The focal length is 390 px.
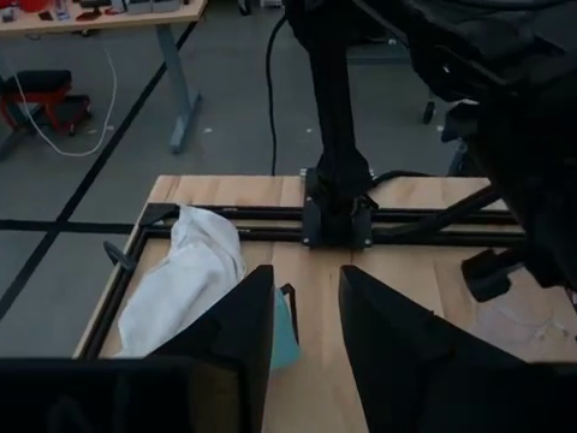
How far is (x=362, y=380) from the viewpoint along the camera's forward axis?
0.288 ft

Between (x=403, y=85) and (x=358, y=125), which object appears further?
(x=403, y=85)

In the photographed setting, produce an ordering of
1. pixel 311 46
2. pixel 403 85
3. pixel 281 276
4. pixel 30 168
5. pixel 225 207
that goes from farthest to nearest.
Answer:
pixel 403 85 → pixel 30 168 → pixel 225 207 → pixel 281 276 → pixel 311 46

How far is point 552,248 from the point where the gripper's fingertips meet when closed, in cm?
27.2

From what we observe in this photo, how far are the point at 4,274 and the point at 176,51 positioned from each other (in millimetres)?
1774

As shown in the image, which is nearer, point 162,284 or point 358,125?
point 162,284

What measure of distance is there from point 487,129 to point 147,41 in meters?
4.66

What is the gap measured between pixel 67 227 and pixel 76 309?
623mm

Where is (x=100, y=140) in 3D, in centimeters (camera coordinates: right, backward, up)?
(-141.9, -287.8, 57.5)

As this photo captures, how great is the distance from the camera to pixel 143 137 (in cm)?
286.0

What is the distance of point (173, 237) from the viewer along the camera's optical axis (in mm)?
741

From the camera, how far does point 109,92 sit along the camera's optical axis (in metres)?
3.42

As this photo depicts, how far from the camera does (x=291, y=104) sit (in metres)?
3.07

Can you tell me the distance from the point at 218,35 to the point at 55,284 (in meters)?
3.33

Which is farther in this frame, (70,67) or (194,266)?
(70,67)

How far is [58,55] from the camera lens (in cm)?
404.6

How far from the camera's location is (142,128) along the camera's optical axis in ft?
9.71

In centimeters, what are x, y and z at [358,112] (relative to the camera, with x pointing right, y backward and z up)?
(49.8, -278.6, 74.0)

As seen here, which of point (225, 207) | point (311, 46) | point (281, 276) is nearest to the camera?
point (311, 46)

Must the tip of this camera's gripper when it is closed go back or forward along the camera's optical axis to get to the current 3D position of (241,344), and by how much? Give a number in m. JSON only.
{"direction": "back", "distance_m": 0.047}

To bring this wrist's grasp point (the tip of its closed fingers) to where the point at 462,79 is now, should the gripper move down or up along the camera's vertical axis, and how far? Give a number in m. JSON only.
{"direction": "up", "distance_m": 0.126}

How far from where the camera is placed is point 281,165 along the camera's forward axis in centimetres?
251.4

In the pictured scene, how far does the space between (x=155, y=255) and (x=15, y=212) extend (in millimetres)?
2171

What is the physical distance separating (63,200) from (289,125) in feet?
5.23

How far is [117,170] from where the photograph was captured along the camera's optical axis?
2.59 meters

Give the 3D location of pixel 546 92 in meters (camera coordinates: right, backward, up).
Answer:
(0.172, -0.262, 0.083)

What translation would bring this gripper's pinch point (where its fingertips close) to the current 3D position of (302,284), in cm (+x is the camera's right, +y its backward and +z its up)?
(1.6, -55.6, -9.6)
